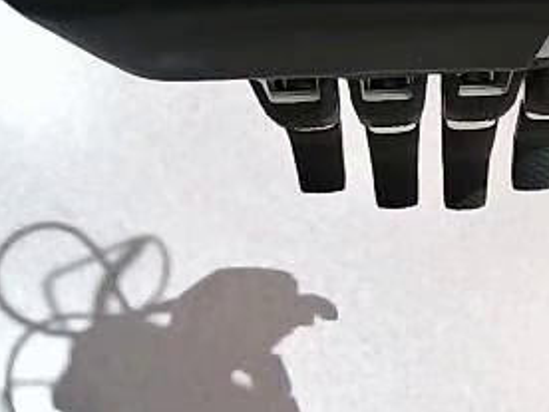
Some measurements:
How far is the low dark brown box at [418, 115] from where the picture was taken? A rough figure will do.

not visible

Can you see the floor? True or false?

true

